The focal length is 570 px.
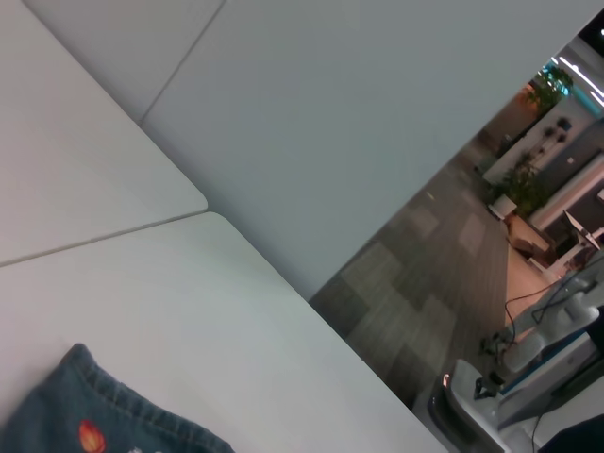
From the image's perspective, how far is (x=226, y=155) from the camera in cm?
84.9

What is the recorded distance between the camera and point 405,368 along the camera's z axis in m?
2.356

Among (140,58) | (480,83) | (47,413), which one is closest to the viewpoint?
(47,413)

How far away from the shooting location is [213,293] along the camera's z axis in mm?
687

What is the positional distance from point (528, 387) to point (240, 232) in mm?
1464

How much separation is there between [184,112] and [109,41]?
0.540 feet

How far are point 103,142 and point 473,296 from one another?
10.770 feet

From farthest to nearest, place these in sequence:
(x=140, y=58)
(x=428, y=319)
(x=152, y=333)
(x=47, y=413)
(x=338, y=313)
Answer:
(x=428, y=319) > (x=338, y=313) > (x=140, y=58) > (x=152, y=333) > (x=47, y=413)

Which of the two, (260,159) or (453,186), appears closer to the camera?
(260,159)

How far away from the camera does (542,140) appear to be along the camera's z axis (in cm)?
652.5

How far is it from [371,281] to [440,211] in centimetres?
224.9

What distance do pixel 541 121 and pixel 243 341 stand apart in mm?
6618

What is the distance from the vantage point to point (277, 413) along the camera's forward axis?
60.5 cm

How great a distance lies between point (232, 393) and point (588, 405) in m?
1.587

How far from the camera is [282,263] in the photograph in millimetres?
852

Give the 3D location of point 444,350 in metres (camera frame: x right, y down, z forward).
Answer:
(0.713, 0.580, 2.764)

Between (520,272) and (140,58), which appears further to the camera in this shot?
(520,272)

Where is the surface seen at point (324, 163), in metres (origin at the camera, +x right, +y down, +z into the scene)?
(0.039, -0.091, 0.795)

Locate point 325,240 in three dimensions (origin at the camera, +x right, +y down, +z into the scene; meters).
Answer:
(0.042, 0.015, 0.818)

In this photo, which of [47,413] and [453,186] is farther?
[453,186]

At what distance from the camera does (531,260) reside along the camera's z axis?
5.945 m

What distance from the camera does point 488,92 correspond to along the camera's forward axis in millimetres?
701

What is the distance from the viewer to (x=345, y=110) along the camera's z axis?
0.769 meters
